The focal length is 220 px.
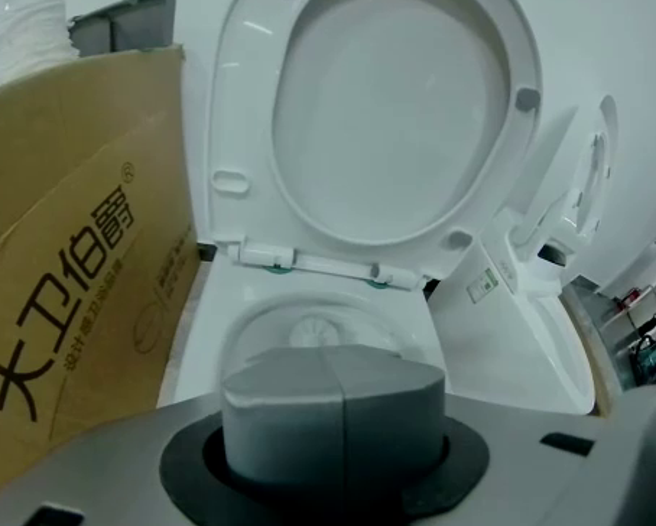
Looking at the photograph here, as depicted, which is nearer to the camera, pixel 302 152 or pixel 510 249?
pixel 302 152

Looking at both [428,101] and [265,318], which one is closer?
[428,101]

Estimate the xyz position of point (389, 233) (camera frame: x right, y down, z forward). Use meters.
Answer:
(0.081, -0.039, 0.281)

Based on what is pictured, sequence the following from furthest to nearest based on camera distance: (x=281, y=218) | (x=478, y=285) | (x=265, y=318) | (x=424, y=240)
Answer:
(x=478, y=285), (x=265, y=318), (x=424, y=240), (x=281, y=218)

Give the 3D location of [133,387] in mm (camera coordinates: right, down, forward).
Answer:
(-389, 249, 308)

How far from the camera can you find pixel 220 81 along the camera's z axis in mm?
146

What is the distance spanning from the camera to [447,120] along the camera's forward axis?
19.7 cm

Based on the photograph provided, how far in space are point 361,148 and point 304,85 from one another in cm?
8.4

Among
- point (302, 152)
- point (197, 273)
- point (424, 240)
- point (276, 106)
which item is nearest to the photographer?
point (276, 106)

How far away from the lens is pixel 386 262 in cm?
32.0

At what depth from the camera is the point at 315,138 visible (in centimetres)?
20.3

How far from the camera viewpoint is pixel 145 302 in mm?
369

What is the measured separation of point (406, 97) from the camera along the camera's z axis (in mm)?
182

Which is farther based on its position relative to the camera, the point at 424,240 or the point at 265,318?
the point at 265,318

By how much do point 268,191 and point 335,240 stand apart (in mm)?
105

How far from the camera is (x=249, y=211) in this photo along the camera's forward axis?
0.783 ft

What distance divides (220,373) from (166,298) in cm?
39.1

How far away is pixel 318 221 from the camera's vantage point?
260mm

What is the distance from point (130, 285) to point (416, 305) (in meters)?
0.52

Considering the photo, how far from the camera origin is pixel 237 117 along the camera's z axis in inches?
6.66

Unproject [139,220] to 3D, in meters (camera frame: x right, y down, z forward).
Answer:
(-0.346, -0.082, 0.323)

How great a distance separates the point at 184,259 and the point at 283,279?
43.6 centimetres

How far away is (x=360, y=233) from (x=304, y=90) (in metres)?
0.17
